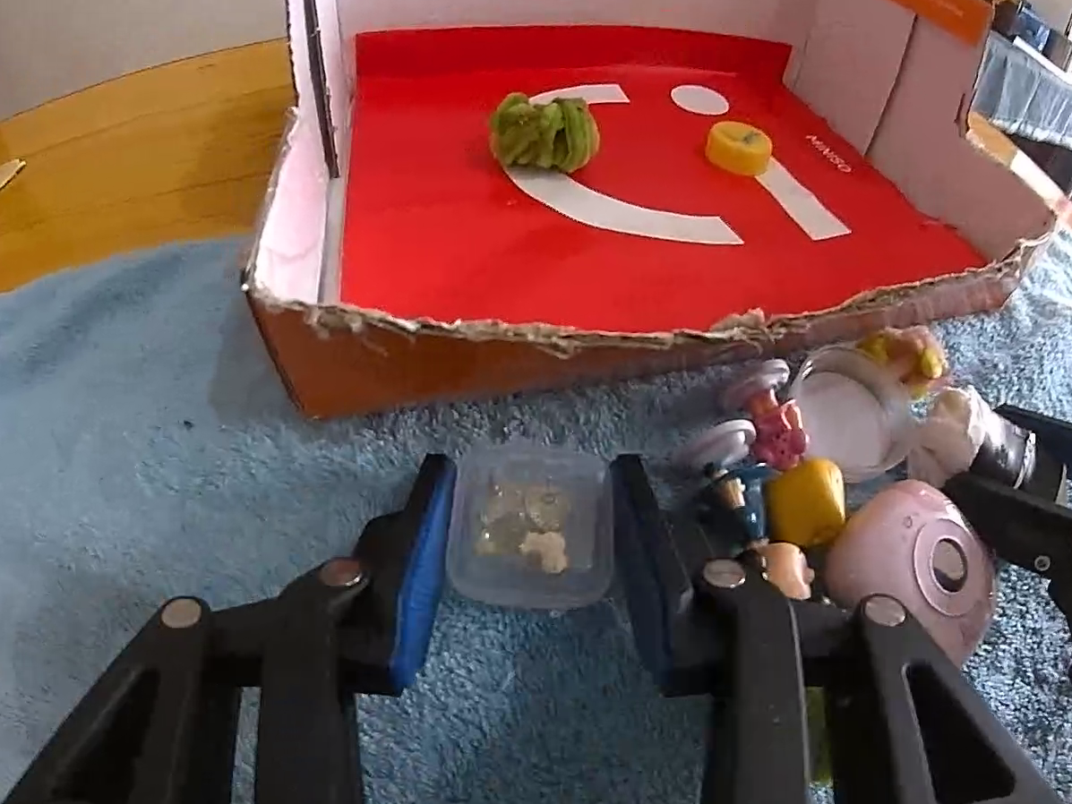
Query: Which direction, left or right as seen in the image, should the yellow cap seen at (741, 149) be nudged to get it farther from the green fuzzy ball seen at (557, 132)?
Result: right
Query: To make the green fuzzy ball's bounding box enclose the yellow cap seen at (741, 149) as well, do you extend it on the left or right side?
Result: right
